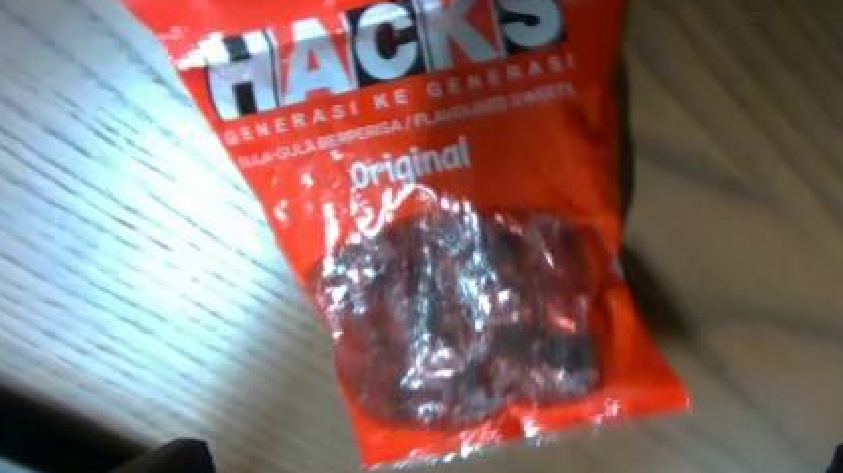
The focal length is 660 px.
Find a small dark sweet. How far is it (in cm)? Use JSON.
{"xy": [455, 296], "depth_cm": 17.4}
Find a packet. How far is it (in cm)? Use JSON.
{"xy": [389, 39], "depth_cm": 15.2}
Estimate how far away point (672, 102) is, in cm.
19.0
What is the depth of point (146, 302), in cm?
20.1
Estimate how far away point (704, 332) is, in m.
0.23
